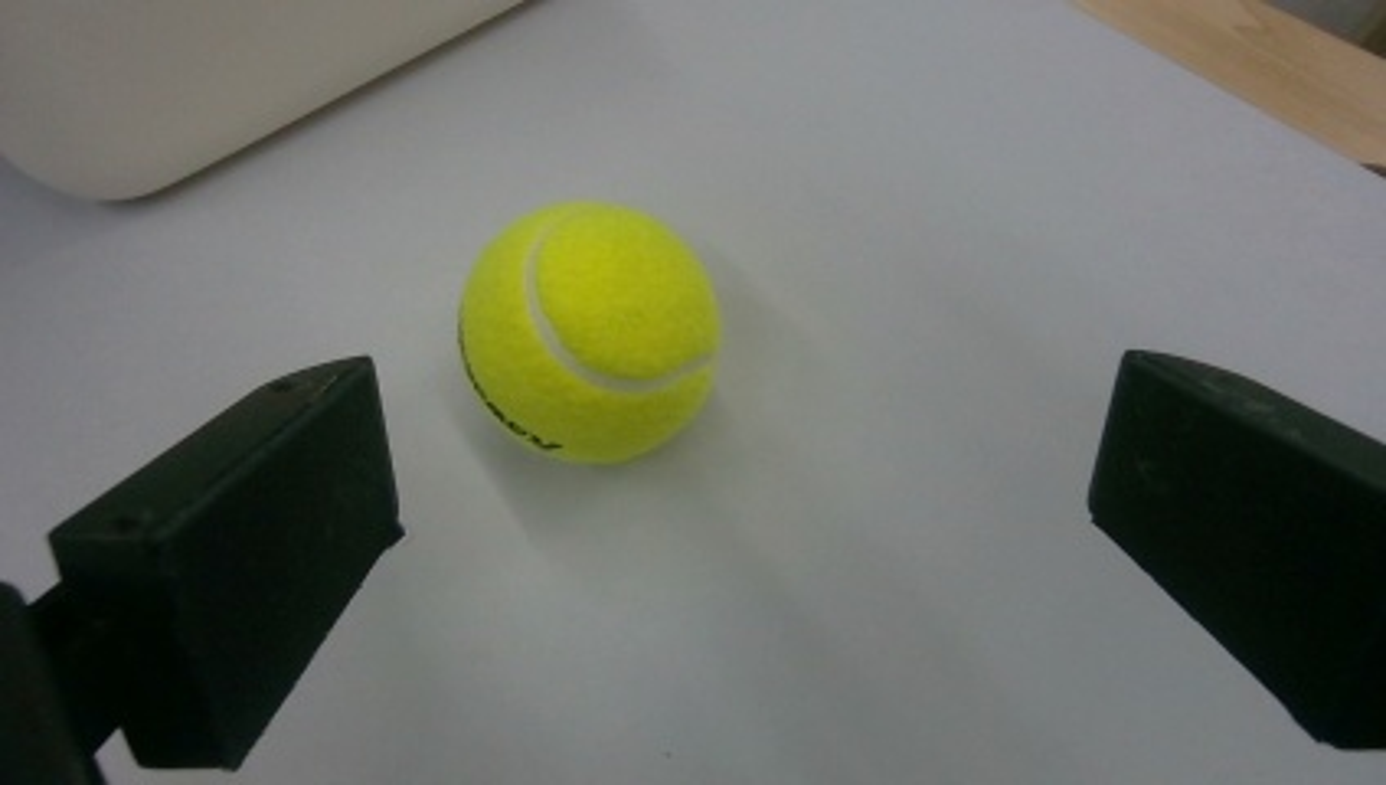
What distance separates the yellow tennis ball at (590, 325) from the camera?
157 mm
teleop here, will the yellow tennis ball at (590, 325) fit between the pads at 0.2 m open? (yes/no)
yes
